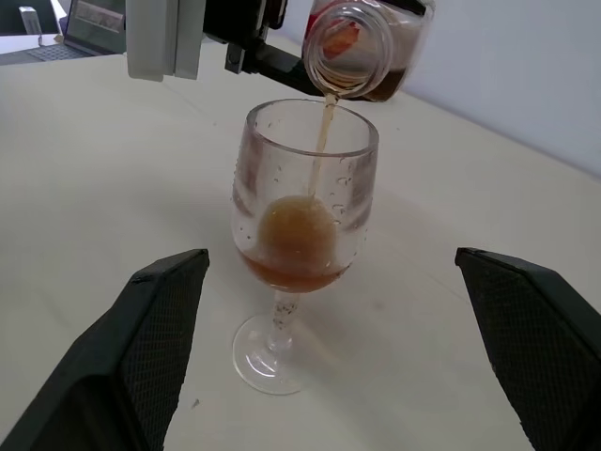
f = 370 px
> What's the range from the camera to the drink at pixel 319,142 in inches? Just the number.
7.2
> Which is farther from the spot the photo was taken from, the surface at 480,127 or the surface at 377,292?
surface at 480,127
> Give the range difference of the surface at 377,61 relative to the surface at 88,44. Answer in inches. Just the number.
-31.3
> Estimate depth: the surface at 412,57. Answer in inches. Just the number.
6.7
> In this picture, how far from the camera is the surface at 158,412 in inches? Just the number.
2.7
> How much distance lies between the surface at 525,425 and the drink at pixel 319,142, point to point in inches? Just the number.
5.6
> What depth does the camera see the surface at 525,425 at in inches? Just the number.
2.9
